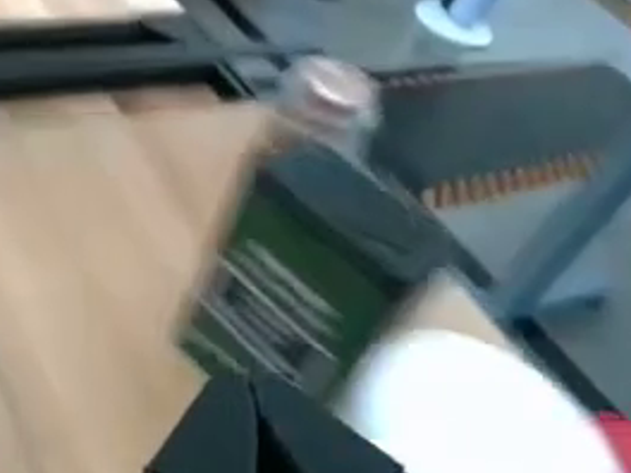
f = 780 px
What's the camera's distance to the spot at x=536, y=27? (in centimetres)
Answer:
Approximately 311.2 centimetres.
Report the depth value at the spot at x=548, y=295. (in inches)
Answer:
Approximately 75.2 inches.
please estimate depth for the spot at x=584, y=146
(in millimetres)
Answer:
Approximately 2614 millimetres.
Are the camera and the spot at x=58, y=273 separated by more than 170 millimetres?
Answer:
Yes.
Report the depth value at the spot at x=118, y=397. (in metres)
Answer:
Approximately 0.244 metres.
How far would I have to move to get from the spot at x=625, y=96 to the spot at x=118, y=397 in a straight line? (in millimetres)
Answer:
Approximately 3024 millimetres.
